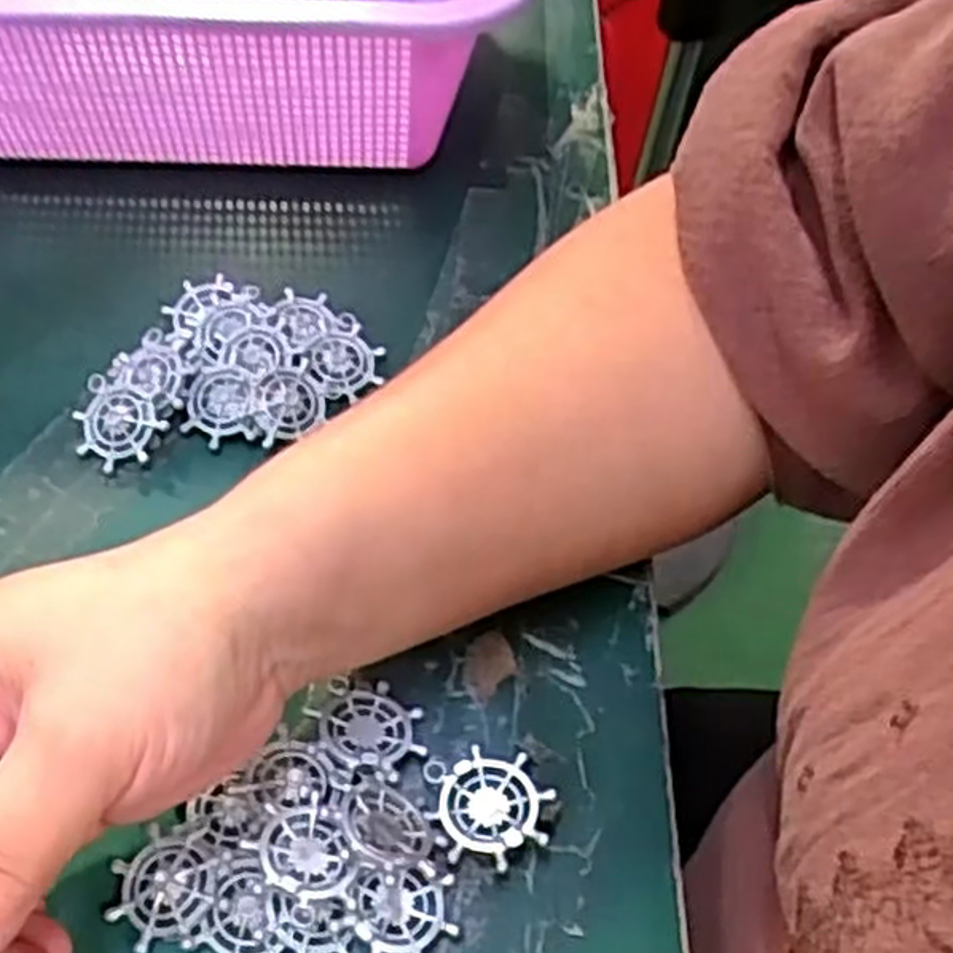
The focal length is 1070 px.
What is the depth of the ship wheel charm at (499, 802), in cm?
27.9
